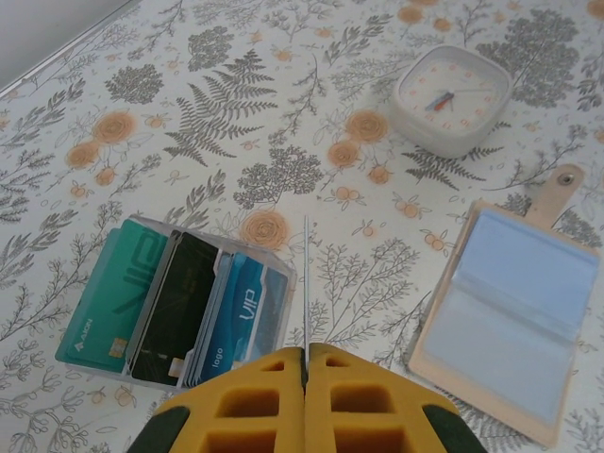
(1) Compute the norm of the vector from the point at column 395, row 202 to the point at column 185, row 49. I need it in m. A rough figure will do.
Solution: 0.29 meters
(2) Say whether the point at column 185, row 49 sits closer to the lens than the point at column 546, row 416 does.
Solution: no
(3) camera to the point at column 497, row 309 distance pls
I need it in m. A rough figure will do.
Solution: 0.28 meters
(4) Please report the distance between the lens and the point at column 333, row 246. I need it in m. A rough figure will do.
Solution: 0.31 meters
